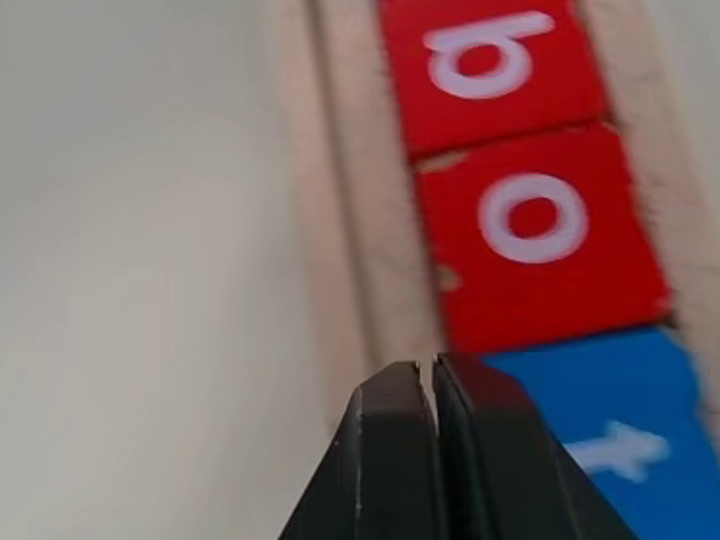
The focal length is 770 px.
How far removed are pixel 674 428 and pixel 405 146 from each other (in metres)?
0.057

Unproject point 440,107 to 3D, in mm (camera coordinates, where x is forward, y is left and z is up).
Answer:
(119, -12, 25)

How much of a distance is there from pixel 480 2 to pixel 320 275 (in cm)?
5.1

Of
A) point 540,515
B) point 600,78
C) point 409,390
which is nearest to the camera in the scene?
point 540,515

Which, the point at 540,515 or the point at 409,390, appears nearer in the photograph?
the point at 540,515

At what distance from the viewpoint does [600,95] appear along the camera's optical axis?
117 millimetres

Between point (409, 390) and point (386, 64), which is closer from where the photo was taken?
point (409, 390)

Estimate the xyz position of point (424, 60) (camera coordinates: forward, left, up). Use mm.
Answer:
(122, -10, 33)

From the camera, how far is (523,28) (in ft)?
0.398

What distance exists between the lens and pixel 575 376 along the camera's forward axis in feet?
0.339

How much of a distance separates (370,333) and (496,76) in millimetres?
44

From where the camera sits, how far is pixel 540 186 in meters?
0.113

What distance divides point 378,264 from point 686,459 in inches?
2.01

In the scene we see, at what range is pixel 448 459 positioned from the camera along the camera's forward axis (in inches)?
2.91

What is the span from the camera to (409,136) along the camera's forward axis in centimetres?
11.8

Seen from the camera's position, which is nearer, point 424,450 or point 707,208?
point 424,450

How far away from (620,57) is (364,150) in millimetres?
43

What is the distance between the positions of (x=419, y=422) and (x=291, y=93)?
71mm

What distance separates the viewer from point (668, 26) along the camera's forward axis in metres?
0.123

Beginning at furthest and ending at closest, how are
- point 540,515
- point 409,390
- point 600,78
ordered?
point 600,78 → point 409,390 → point 540,515

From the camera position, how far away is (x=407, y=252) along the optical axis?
0.378 feet

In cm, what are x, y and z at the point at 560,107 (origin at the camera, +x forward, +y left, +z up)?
(11.6, -3.0, 2.5)

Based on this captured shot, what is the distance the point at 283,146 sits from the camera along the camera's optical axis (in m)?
0.130
